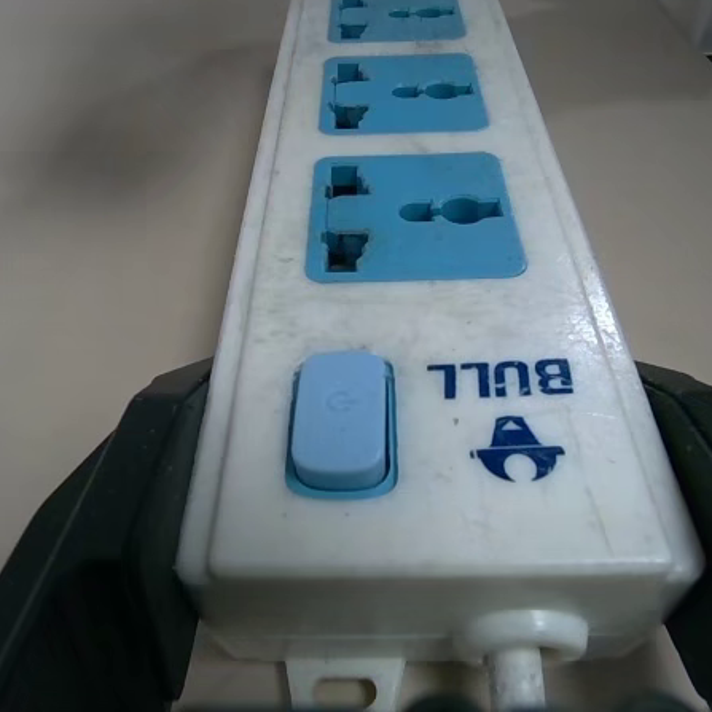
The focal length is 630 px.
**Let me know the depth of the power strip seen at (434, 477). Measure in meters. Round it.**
0.07 m.

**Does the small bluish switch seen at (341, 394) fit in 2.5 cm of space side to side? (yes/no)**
Yes.

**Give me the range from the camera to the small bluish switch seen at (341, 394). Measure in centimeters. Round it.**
7 cm.

